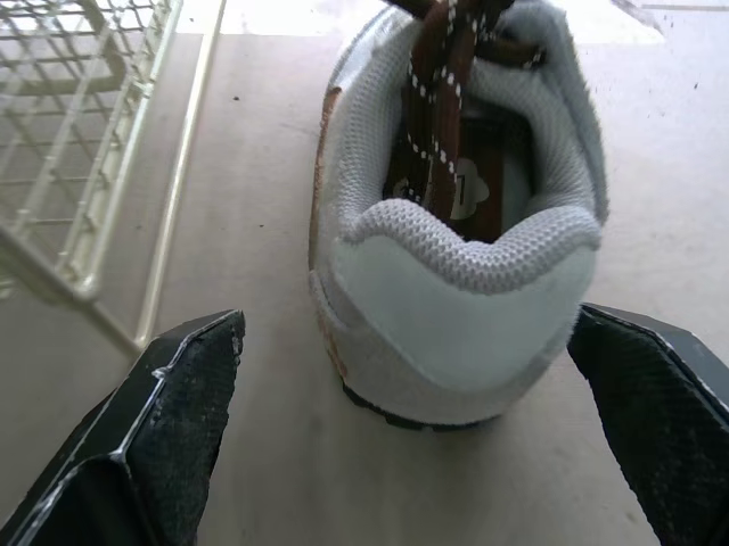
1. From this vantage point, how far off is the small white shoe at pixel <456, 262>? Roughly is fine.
7cm
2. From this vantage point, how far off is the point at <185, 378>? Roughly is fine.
7cm
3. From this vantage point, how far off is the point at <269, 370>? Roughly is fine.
12cm
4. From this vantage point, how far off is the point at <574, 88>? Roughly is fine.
8cm
